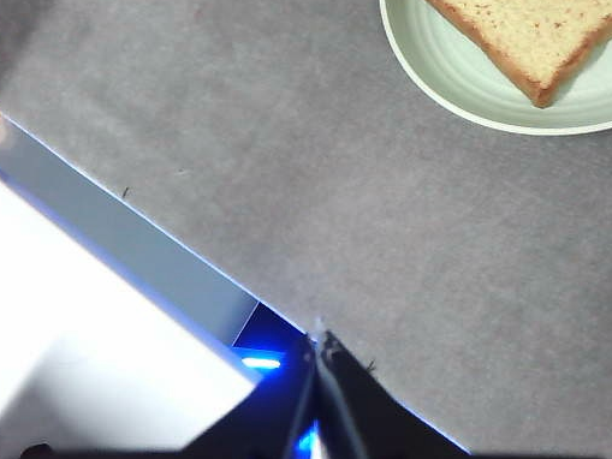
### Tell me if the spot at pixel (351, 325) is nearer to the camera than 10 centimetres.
nope

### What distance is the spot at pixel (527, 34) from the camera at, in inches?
About 11.6 inches.

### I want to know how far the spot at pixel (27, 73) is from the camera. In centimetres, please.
46.4 centimetres from the camera.

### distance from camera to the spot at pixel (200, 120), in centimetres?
I'd say 38.6 centimetres.

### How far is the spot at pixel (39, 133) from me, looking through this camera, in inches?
The depth is 17.6 inches.

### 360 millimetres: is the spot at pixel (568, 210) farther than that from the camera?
nope

